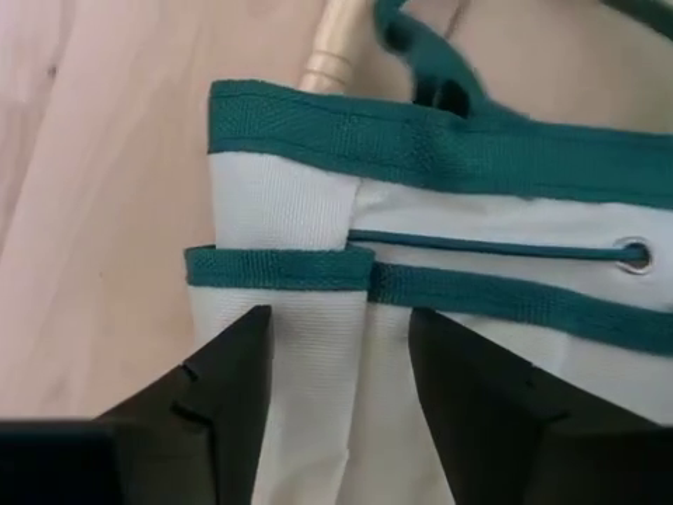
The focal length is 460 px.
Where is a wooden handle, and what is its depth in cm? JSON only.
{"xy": [344, 25], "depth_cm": 15.1}
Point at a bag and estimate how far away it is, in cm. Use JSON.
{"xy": [562, 232], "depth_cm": 12.2}
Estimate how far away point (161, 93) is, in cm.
16.5
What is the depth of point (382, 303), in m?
0.121
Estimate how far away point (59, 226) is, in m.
0.169
